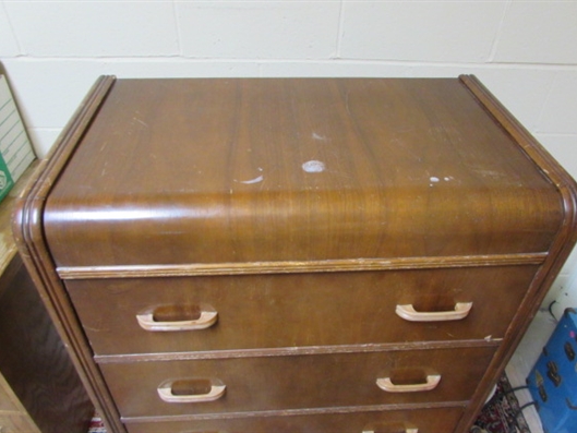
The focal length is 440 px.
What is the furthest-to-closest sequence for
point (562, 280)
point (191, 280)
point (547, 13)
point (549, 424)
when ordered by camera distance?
point (562, 280) → point (549, 424) → point (547, 13) → point (191, 280)

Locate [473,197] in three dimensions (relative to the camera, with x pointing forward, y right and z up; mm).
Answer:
(587, 246, 25)

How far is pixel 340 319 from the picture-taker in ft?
2.24

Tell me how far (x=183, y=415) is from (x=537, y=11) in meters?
1.12

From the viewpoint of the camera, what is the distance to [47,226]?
1.80ft

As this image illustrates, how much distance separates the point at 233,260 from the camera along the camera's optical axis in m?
0.59

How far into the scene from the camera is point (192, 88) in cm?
84

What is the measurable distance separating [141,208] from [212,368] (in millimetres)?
323

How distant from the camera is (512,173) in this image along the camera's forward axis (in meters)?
0.63

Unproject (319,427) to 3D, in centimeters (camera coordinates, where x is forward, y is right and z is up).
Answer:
(87, 6, -41)

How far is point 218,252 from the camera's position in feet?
1.90

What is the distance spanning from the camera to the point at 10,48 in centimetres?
96

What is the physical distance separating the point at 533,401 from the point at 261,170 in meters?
1.16

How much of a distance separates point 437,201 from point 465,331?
265 mm

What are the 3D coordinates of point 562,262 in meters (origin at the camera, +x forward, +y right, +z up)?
(0.64, 0.39, -0.07)

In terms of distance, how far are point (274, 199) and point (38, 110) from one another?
78 centimetres

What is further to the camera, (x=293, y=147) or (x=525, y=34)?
(x=525, y=34)

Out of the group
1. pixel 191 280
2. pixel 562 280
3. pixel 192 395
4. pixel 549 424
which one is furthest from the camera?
pixel 562 280

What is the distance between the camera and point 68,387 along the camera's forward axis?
1.10 m

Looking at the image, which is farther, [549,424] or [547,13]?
[549,424]

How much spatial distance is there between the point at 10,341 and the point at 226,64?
0.73 m

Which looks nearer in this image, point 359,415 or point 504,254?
point 504,254

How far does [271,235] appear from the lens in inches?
22.4
